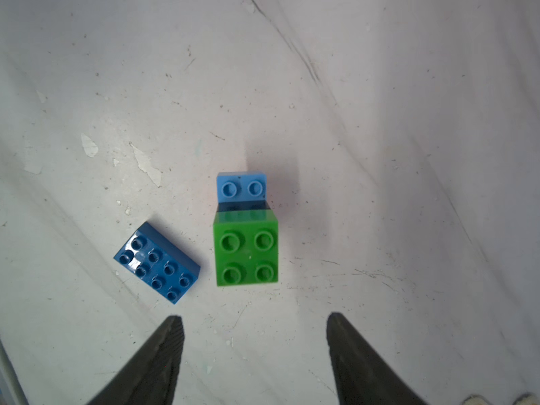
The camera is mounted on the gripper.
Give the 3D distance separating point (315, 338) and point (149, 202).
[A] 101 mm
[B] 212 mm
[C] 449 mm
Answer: B
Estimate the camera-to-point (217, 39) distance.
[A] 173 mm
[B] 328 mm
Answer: A
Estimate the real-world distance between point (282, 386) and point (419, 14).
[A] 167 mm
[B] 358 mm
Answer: B
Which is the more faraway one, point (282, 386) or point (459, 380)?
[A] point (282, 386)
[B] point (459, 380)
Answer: B
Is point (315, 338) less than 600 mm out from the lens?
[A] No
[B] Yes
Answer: B
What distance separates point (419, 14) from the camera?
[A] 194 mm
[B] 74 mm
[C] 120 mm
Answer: A
